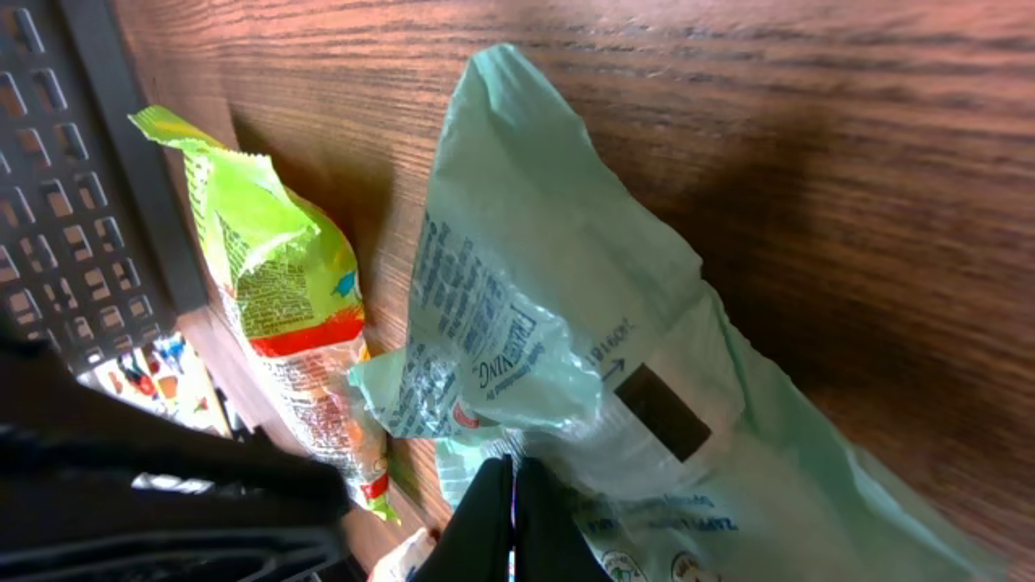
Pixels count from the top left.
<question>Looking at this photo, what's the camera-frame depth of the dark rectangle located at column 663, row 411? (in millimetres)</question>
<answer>66 millimetres</answer>
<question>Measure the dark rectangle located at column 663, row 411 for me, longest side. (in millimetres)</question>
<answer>12 millimetres</answer>
